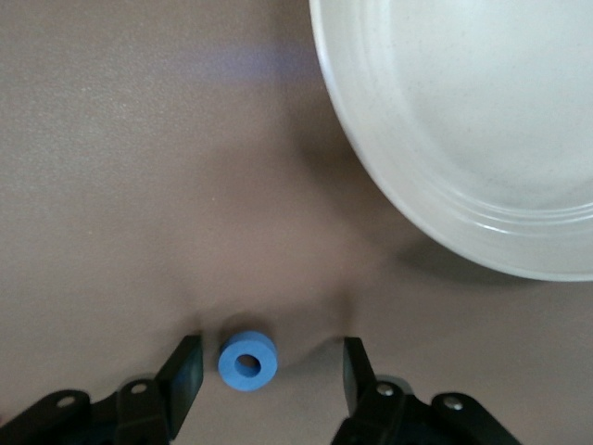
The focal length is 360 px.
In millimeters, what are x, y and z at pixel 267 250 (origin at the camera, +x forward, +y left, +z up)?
(147, 13, -11)

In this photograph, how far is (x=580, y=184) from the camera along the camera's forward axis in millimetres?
142

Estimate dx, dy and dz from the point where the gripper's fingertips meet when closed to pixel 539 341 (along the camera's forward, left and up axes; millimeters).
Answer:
(1, -122, 5)

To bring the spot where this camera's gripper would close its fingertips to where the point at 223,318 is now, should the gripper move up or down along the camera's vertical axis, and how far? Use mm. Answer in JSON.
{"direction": "up", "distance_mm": 19}

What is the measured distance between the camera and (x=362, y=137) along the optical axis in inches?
4.49

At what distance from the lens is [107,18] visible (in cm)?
12.3

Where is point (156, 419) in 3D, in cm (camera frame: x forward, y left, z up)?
(9.4, 3.8, -5.2)

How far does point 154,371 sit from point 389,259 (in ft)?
0.373

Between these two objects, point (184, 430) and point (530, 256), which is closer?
point (530, 256)

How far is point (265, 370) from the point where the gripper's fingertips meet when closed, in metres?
0.012

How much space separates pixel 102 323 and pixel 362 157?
0.415ft

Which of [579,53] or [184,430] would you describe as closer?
[579,53]

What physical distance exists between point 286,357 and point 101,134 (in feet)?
0.387

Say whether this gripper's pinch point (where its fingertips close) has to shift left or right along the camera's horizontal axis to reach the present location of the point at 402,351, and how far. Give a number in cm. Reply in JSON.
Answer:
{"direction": "right", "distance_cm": 5.8}

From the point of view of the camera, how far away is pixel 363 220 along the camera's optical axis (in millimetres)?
145

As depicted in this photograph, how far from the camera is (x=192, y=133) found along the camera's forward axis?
134 millimetres

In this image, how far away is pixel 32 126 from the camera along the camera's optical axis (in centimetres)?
13.0

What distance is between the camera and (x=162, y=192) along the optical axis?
0.139 meters

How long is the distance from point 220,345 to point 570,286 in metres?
0.158

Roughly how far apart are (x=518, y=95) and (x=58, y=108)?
17.0 centimetres

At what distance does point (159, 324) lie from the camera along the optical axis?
5.99 inches

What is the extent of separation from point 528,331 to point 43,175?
8.46 inches

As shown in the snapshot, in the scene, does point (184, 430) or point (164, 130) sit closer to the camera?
point (164, 130)

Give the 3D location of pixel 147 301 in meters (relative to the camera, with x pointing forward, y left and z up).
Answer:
(0.149, 0.063, -0.033)

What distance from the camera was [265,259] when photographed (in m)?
0.148
